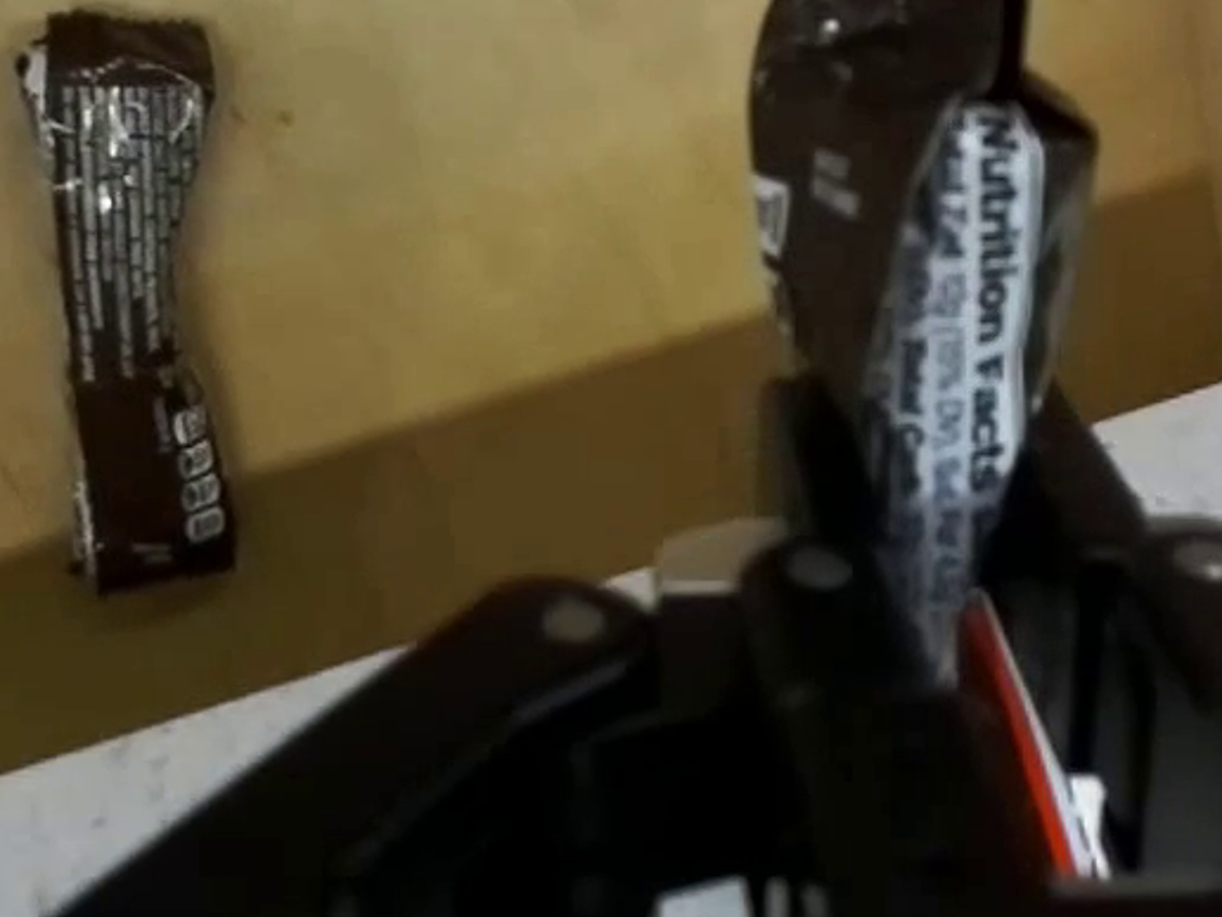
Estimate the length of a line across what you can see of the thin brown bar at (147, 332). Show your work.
True span ≈ 11.8 cm
Edges: (110, 15), (176, 578)
Span in pixels = √((176 − 110)² + (578 − 15)²) = 567 px
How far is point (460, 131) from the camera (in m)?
0.35
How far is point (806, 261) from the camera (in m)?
0.15
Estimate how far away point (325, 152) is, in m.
0.35
